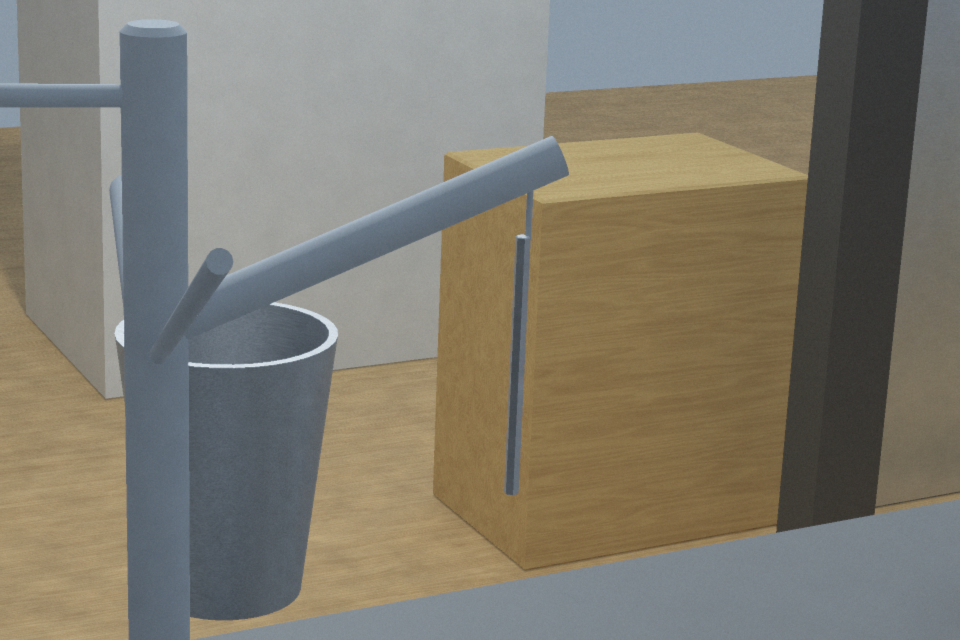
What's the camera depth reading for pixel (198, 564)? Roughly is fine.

The depth is 0.7 m.

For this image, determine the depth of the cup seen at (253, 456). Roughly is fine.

It's about 0.7 m away.

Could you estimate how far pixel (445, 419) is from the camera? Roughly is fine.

It's roughly 2.9 m from the lens.

